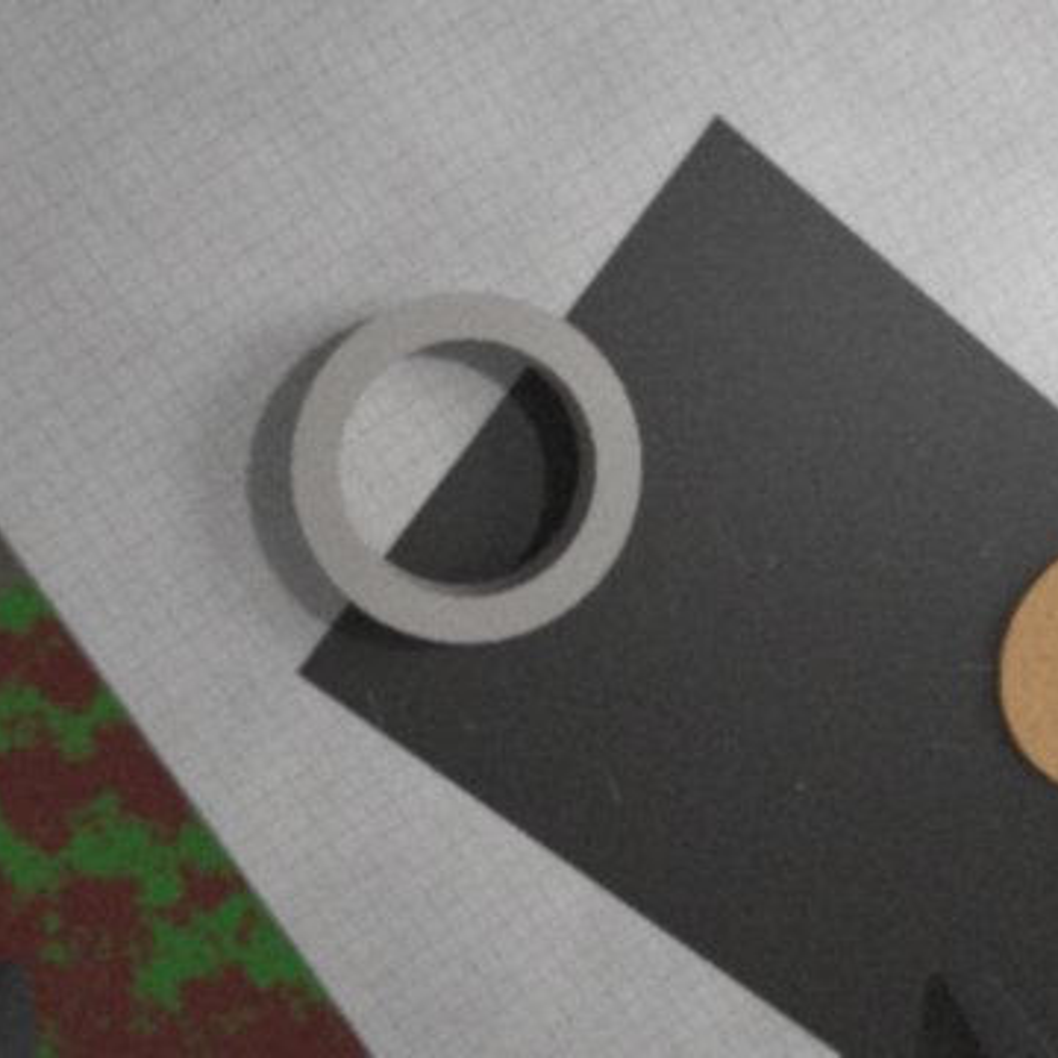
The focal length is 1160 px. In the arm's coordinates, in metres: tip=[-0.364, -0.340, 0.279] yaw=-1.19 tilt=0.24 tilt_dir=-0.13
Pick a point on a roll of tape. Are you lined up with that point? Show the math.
Roll of tape: at (583, 524)
Where the gripper would land: (390, 621)
Offset right in the image ~ 0.056 m
Offset up in the image ~ 0.033 m
Image right, in the arm's axes = (cos(yaw), sin(yaw)) = (cos(-1.19), sin(-1.19)) = (0.372, -0.928)
Image up, in the arm's axes = (-sin(yaw), cos(yaw)) = (0.928, 0.372)
Move = offset right * image right + offset up * image up = 0.056 * (0.372, -0.928) + 0.033 * (0.928, 0.372) = (0.051, -0.040) m
New position = tip + move = (-0.364, -0.340) + (0.051, -0.040) = (-0.313, -0.380) m
Distance to move = sqrt(0.051**2 + (-0.040)**2) = 0.065 m
Lined up (within 0.02 m)? 0.065 >= 0.02, so no
